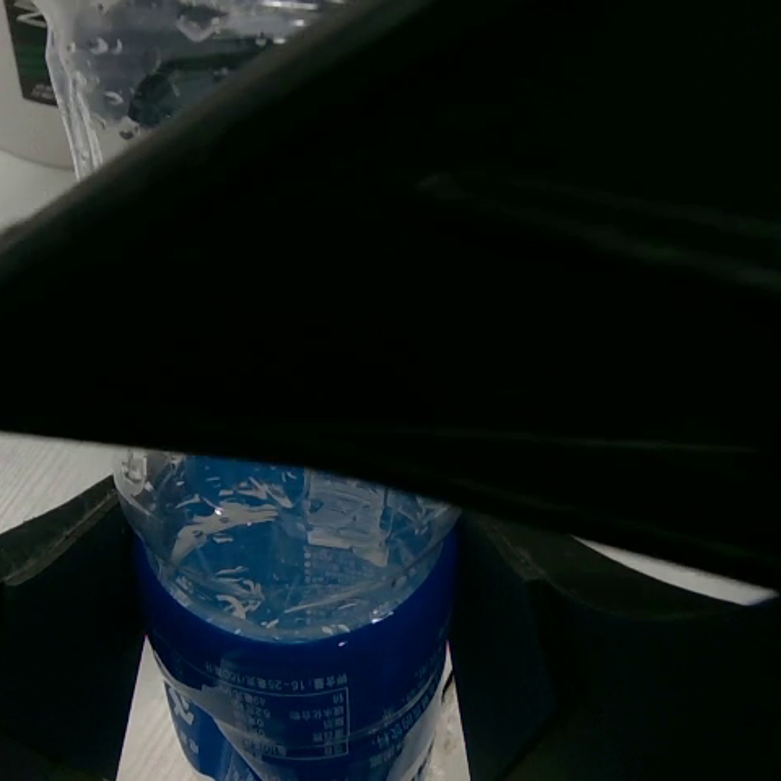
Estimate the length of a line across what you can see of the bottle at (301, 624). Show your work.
Actual span ≈ 5.4 cm
Endpoints: (146, 613), (444, 636)
Span in pixels = √((444 − 146)² + (636 − 613)²) = 299 px
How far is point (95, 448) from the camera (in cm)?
30.0
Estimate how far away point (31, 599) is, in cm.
8.3
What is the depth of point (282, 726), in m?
0.108
